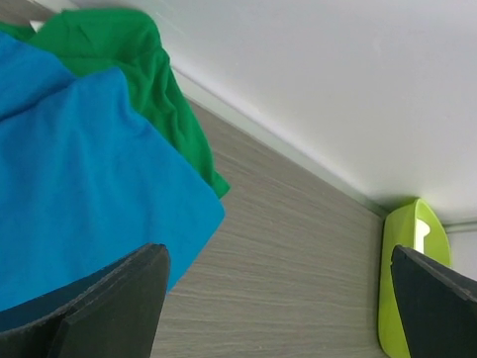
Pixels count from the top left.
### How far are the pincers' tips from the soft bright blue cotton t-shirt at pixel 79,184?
It measures 7 in.

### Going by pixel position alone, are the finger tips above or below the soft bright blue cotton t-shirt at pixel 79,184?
In the picture, the finger tips are below the soft bright blue cotton t-shirt at pixel 79,184.

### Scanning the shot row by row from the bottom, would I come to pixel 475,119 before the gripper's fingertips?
No.

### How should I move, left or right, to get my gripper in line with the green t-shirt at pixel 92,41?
Left, that's it.

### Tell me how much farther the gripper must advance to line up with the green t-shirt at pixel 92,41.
I'd say 9 in.

